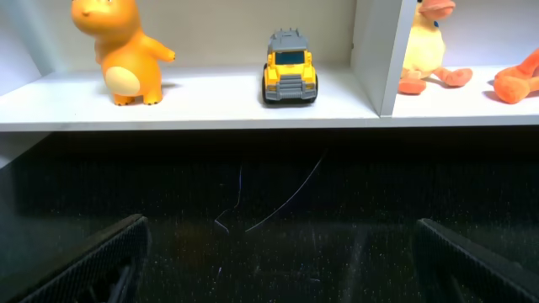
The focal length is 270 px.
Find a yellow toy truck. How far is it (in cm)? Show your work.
Location: (290, 78)
Edges: (265, 66), (313, 65)
Span in pixels = sqrt((313 - 265)^2 + (66 - 65)^2) = 48 px
True span ≈ 5.3 cm
Distance = focal length * true span / span in pixels = 270 * 5.3 / 48 = 29.8 cm
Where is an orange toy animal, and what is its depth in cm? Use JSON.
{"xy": [515, 81], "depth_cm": 28.4}
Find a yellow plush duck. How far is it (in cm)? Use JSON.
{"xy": [425, 49], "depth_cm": 32.5}
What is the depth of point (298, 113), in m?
0.298
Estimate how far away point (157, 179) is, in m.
0.364
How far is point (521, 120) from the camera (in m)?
0.270
